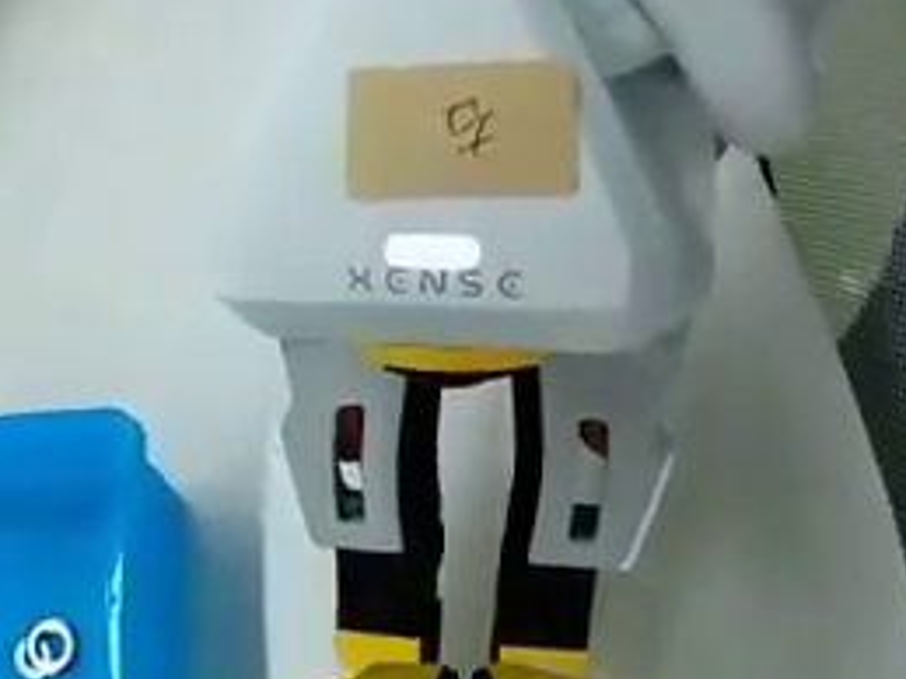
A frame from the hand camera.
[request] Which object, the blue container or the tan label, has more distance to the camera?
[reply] The blue container, I'd say.
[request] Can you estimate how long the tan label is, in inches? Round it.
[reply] 1 inch.
